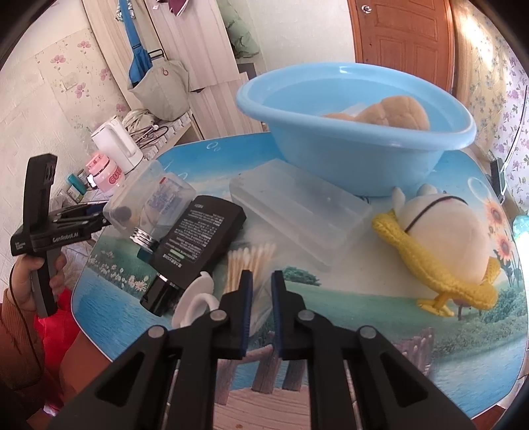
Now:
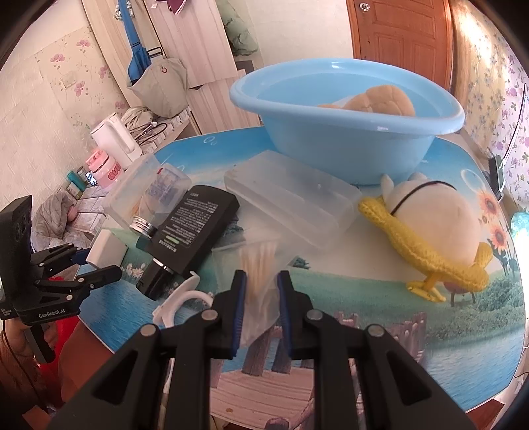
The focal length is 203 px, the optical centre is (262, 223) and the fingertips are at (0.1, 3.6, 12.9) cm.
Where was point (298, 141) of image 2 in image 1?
[309, 152]
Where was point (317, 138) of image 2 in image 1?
[330, 150]
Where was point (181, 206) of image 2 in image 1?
[185, 218]
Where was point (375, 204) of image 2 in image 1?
[390, 222]
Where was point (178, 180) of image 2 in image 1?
[181, 190]
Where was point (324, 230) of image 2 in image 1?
[333, 245]
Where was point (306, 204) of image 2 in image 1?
[315, 218]
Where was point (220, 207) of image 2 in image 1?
[226, 220]
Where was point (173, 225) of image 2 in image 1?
[177, 238]
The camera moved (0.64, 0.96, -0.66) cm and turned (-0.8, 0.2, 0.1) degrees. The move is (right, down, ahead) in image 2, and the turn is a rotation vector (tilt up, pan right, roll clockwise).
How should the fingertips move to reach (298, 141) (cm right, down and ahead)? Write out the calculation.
Match in image 1: (309, 152)
Lens distortion: small
Corrected for the turn = (309, 152) rotated by (0.8, -0.2, -0.1) degrees = (308, 149)
Parallax in x = 308 - 298 = 10 px
Pixels from centre = 308 - 262 = 46 px
Depth = (focal length * move right - pixels from centre * move ahead) / parallax = (203 * 0.64 - 46 * (-0.66)) / 10 = (129.92 - (-30.36)) / 10 = 160.28 / 10 = 16.0 cm
Right of the camera ~ 3.1 cm
Down from the camera ~ -7.0 cm
From the fingertips = (right, down, depth) - fingertips = (3.1, -7.0, 16.0) - (0.1, 3.6, 12.9) = (3.0, -10.6, 3.1) cm
If I closed now, would that point be between the fingertips? no
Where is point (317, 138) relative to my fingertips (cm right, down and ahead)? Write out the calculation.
Match in image 1: (330, 150)
Lens distortion: small
Corrected for the turn = (330, 150) rotated by (0.8, -0.2, -0.1) degrees = (329, 147)
Parallax in x = 329 - 317 = 12 px
Pixels from centre = 329 - 262 = 67 px
Depth = (focal length * move right - pixels from centre * move ahead) / parallax = (203 * 0.64 - 67 * (-0.66)) / 12 = (129.92 - (-44.22)) / 12 = 174.14 / 12 = 14.5 cm
Right of the camera ~ 4.3 cm
Down from the camera ~ -6.6 cm
From the fingertips = (right, down, depth) - fingertips = (4.3, -6.6, 14.5) - (0.1, 3.6, 12.9) = (4.2, -10.2, 1.6) cm
If I closed now, would that point be between the fingertips? no
